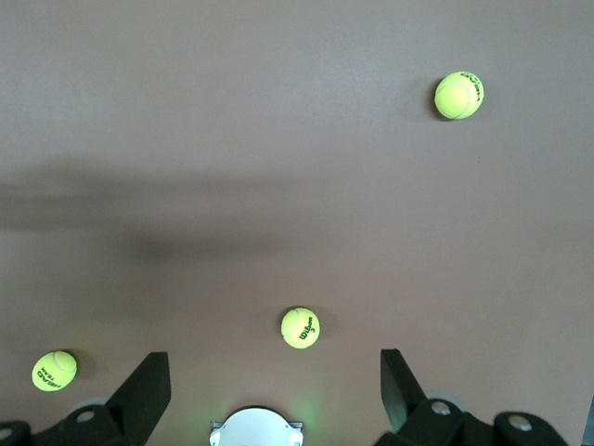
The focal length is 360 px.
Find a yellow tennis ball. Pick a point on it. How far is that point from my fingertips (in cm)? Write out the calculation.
Where the fingertips would meet: pixel (275, 355), depth ≈ 16.4 cm
Yellow tennis ball: pixel (460, 92), depth ≈ 50.7 cm
Forward = object depth - fingertip depth = 50.7 - 16.4 = 34.3 cm
Right of the fingertips ≈ 24.1 cm
Down from the fingertips ≈ -24.7 cm
Total distance = sqrt(forward^2 + right^2 + down^2) = sqrt(34.3^2 + 24.1^2 + (-24.7)^2) = 48.7 cm
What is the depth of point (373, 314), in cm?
66.6
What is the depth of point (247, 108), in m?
0.567
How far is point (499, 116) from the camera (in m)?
0.569
